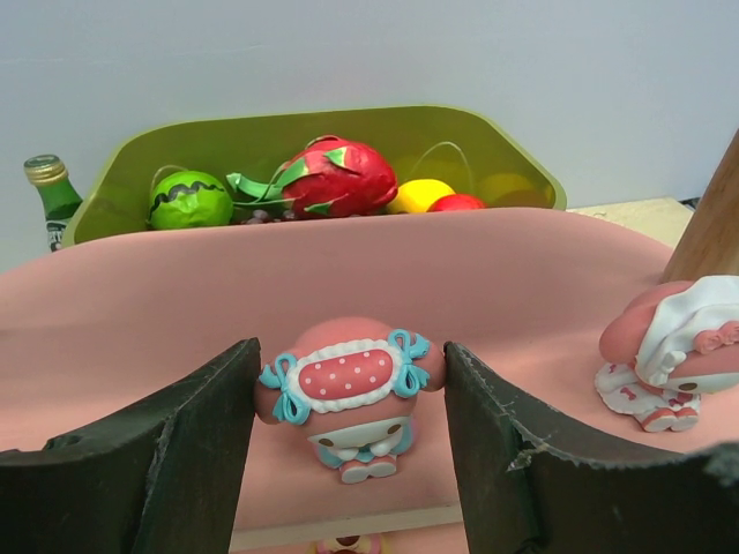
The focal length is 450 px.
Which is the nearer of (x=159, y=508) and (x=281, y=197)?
(x=159, y=508)

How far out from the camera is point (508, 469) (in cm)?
8.0

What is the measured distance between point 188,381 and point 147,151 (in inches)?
16.68

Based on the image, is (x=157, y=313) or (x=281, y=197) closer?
(x=157, y=313)

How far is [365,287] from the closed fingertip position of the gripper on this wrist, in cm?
8.3

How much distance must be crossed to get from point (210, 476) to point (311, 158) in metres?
0.388

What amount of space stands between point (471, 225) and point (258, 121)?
322 millimetres

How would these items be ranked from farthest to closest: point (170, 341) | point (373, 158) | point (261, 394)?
point (373, 158) → point (170, 341) → point (261, 394)

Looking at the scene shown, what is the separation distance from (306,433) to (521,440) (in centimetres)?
6.5

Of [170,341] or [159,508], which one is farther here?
[170,341]

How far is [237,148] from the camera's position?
0.503 m

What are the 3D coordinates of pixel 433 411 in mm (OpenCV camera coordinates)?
(22, 50, 173)

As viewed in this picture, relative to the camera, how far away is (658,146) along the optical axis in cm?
63.3

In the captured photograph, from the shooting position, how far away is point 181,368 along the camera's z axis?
188 mm

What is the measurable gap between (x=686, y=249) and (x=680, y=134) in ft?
1.765

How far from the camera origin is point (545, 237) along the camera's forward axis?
0.860 feet

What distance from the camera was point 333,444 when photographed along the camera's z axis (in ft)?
0.416

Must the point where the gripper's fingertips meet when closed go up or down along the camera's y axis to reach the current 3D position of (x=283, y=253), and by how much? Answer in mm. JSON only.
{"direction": "up", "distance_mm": 40}

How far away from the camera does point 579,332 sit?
0.204m

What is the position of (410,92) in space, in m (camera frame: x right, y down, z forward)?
(0.038, -0.215, 0.513)

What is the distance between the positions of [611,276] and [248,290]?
0.617 ft

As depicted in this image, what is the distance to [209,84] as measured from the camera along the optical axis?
464 millimetres

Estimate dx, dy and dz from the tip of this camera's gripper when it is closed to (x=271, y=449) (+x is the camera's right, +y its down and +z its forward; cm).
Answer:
(-2.9, 3.6, 1.3)

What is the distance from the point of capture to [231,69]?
459mm

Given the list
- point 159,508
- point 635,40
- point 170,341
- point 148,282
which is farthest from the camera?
point 635,40

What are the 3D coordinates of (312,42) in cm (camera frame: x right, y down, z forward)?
(-6.6, -24.6, 46.0)

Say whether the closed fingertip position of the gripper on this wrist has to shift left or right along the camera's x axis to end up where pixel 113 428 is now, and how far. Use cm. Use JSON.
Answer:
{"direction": "left", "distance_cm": 4.0}
